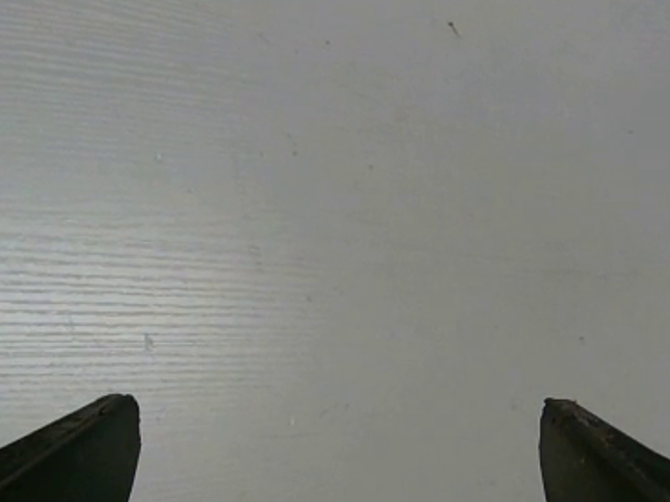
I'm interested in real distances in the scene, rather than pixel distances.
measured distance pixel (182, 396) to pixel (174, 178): 9.8 centimetres.
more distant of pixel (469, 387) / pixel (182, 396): Pixel (469, 387).
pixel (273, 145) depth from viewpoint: 35.9 centimetres.
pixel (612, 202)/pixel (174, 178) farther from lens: Pixel (612, 202).
